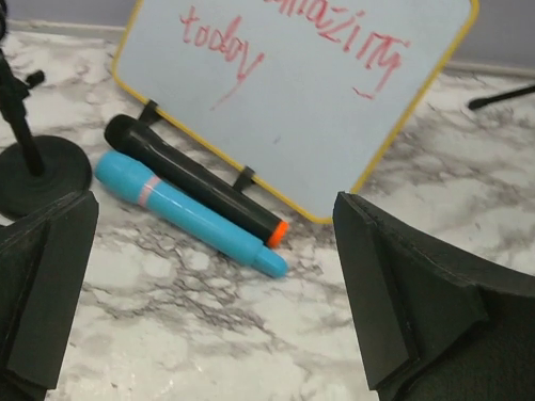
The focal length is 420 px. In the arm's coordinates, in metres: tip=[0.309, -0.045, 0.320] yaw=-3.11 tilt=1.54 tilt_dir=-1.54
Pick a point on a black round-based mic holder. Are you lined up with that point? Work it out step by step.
Black round-based mic holder: pixel (38, 171)
Spot straight below the gripper: (177, 371)
Error right in the image ~ -0.169 m
Error up in the image ~ 0.189 m
Image right, in the arm's axes = (cos(yaw), sin(yaw)) = (cos(-3.11), sin(-3.11)) = (-1.000, -0.032)
Image up, in the arm's axes = (-sin(yaw), cos(yaw)) = (0.032, -1.000)
Move = error right * image right + error up * image up = -0.169 * (-1.000, -0.032) + 0.189 * (0.032, -1.000) = (0.175, -0.184) m
Target = tip + move = (0.309, -0.045) + (0.175, -0.184) = (0.484, -0.229) m
Distance to move = sqrt(0.175**2 + (-0.184)**2) = 0.254 m
Lined up (within 0.02 m)? 0.254 >= 0.02, so no
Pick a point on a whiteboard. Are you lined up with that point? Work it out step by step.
Whiteboard: pixel (304, 61)
Spot straight below the gripper: (177, 371)
Error right in the image ~ 0.108 m
Error up in the image ~ 0.278 m
Image right, in the arm's axes = (cos(yaw), sin(yaw)) = (cos(-3.11), sin(-3.11)) = (-1.000, -0.032)
Image up, in the arm's axes = (-sin(yaw), cos(yaw)) = (0.032, -1.000)
Move = error right * image right + error up * image up = 0.108 * (-1.000, -0.032) + 0.278 * (0.032, -1.000) = (-0.099, -0.281) m
Target = tip + move = (0.309, -0.045) + (-0.099, -0.281) = (0.210, -0.326) m
Distance to move = sqrt((-0.099)**2 + (-0.281)**2) = 0.298 m
Lined up (within 0.02 m)? 0.298 >= 0.02, so no
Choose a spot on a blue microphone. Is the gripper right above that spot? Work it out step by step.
Blue microphone: pixel (188, 214)
Spot straight below the gripper: (177, 371)
Error right in the image ~ -0.001 m
Error up in the image ~ 0.145 m
Image right, in the arm's axes = (cos(yaw), sin(yaw)) = (cos(-3.11), sin(-3.11)) = (-1.000, -0.032)
Image up, in the arm's axes = (-sin(yaw), cos(yaw)) = (0.032, -1.000)
Move = error right * image right + error up * image up = -0.001 * (-1.000, -0.032) + 0.145 * (0.032, -1.000) = (0.006, -0.145) m
Target = tip + move = (0.309, -0.045) + (0.006, -0.145) = (0.315, -0.190) m
Distance to move = sqrt(0.006**2 + (-0.145)**2) = 0.145 m
Lined up (within 0.02 m)? 0.145 >= 0.02, so no
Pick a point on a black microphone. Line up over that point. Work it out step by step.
Black microphone: pixel (192, 180)
Spot straight below the gripper: (177, 371)
Error right in the image ~ 0.000 m
Error up in the image ~ 0.188 m
Image right, in the arm's axes = (cos(yaw), sin(yaw)) = (cos(-3.11), sin(-3.11)) = (-1.000, -0.032)
Image up, in the arm's axes = (-sin(yaw), cos(yaw)) = (0.032, -1.000)
Move = error right * image right + error up * image up = 0.000 * (-1.000, -0.032) + 0.188 * (0.032, -1.000) = (0.006, -0.188) m
Target = tip + move = (0.309, -0.045) + (0.006, -0.188) = (0.315, -0.233) m
Distance to move = sqrt(0.006**2 + (-0.188)**2) = 0.188 m
Lined up to begin with (within 0.02 m)? 0.188 >= 0.02, so no
